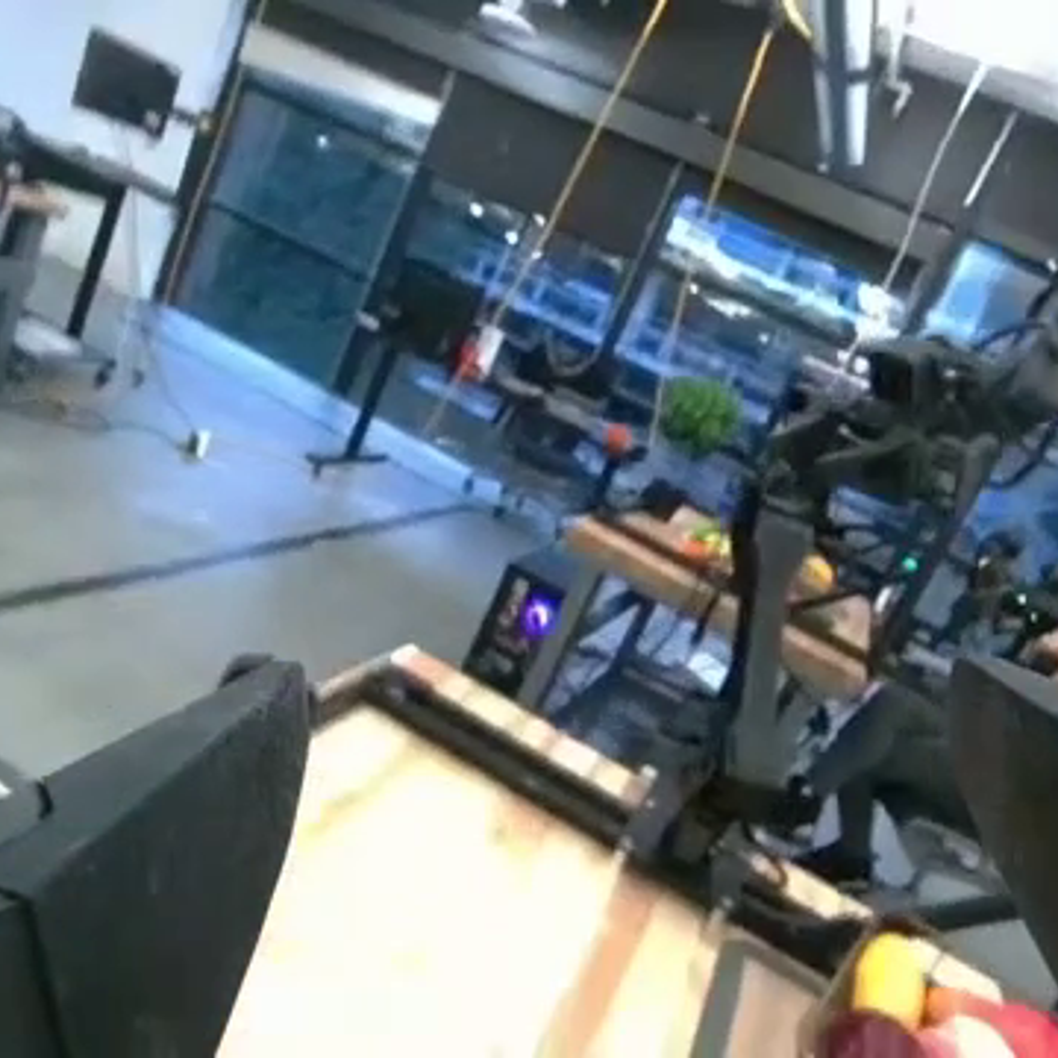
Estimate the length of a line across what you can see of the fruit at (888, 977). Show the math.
Physical size ≈ 5.9 cm
Endpoints: (853, 968), (927, 987)
Apparent size = sqrt((927 - 853)^2 + (987 - 968)^2) = 76 px
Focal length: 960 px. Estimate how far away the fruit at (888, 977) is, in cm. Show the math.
Depth = focal length * physical size / apparent size = 960 * 5.9 / 76 = 74.5 cm
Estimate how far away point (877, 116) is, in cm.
477.7
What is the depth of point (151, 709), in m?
2.457
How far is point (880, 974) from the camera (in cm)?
70.5
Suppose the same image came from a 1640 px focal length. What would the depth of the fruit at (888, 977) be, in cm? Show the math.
Depth = focal length * physical size / apparent size = 1640 * 5.9 / 76 = 127.3 cm
